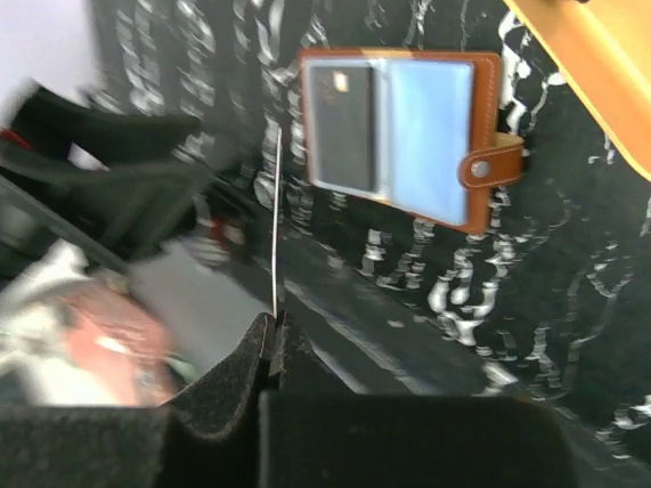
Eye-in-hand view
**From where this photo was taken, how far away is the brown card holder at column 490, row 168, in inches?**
10.1 in

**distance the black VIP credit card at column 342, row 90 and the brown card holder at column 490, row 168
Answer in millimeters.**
125 mm

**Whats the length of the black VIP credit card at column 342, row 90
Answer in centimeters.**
8.7 cm

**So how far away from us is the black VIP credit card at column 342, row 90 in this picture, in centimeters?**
33.5 cm

